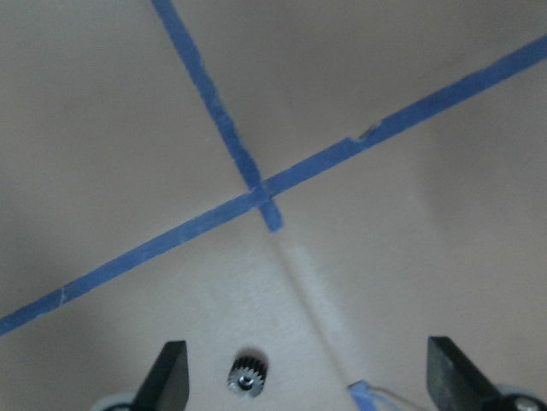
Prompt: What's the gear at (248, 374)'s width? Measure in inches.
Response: about 0.8 inches

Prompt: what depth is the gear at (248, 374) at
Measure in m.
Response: about 0.232 metres

